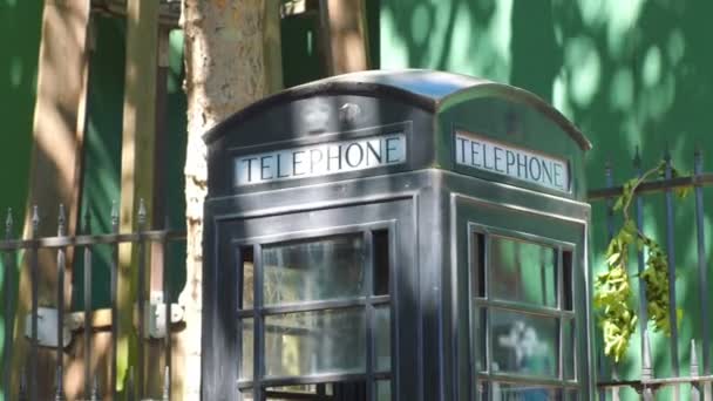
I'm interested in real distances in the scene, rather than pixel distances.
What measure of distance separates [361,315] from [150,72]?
5.25m

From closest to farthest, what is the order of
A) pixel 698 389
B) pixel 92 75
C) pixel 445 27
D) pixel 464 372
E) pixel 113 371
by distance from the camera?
1. pixel 464 372
2. pixel 698 389
3. pixel 113 371
4. pixel 445 27
5. pixel 92 75

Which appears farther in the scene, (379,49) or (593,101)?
(379,49)

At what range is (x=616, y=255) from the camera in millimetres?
7012

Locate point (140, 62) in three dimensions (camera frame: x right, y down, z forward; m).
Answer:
(-1.37, -0.87, 10.44)

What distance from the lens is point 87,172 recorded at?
11859mm

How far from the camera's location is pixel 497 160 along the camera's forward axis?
18.9 ft

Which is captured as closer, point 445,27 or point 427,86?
point 427,86

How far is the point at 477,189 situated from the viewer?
18.4 feet

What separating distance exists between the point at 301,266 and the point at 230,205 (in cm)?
41

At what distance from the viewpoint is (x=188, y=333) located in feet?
24.7

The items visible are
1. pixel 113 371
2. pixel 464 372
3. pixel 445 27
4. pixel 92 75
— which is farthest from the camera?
pixel 92 75

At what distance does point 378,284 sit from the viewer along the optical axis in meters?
5.57

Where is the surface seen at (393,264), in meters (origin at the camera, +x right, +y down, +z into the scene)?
(0.12, 0.21, 5.48)

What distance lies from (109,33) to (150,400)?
3847 mm

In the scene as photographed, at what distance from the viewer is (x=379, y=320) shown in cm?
552

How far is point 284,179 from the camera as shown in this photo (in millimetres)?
5789

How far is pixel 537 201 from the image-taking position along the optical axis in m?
5.84

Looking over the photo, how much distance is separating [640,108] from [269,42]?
248 cm

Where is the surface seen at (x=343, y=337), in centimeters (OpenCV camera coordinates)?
(-5, 46, 561)

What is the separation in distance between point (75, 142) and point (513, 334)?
18.0ft

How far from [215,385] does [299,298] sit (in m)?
0.49

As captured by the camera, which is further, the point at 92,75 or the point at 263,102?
the point at 92,75
